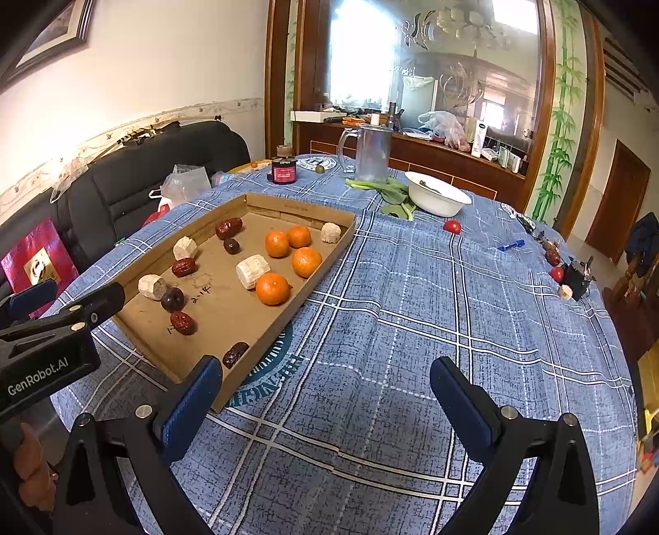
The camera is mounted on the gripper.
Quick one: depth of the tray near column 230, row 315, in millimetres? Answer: The tray near column 230, row 315 sits about 245 mm away.
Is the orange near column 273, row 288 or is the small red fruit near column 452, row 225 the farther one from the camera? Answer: The small red fruit is further.
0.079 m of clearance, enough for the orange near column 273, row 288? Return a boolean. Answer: True
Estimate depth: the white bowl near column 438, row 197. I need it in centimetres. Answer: Somewhere near 42.2 cm.
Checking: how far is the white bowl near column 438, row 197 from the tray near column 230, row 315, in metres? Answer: Just about 0.405 m.
